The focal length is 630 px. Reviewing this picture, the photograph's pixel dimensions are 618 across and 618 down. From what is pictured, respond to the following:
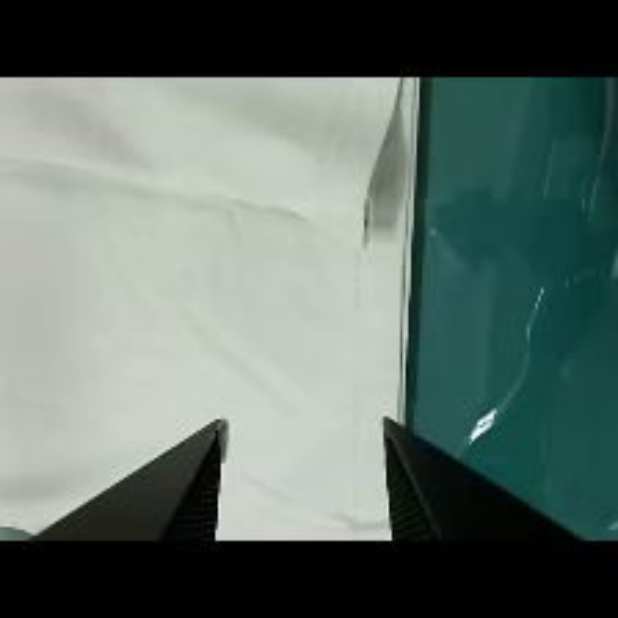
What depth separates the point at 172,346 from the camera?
1.138 ft

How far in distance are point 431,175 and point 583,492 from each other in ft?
0.535

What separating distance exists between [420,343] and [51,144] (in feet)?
0.690

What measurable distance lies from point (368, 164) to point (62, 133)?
156 mm

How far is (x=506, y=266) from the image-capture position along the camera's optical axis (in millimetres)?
271

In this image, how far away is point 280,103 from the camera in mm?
275

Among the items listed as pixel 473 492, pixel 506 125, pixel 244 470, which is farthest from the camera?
pixel 244 470

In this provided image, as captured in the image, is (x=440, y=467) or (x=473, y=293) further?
(x=473, y=293)

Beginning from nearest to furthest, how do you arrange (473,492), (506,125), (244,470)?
(473,492) < (506,125) < (244,470)

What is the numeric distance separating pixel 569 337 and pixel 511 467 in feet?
0.230

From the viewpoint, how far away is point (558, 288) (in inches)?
10.52

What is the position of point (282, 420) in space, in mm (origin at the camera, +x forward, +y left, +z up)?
(338, -8, -41)

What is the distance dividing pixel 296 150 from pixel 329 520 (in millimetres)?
197

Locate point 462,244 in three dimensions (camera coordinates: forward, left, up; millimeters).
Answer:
(274, -84, 43)

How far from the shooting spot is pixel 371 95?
26.1cm

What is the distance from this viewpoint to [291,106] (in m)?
0.274

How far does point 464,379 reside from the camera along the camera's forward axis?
0.969 ft

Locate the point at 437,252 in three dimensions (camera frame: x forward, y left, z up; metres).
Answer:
(0.279, -0.075, 0.040)

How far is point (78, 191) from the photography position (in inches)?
13.13

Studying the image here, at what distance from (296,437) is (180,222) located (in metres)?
0.128

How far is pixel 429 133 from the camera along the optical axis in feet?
0.862

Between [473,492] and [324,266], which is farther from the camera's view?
[324,266]
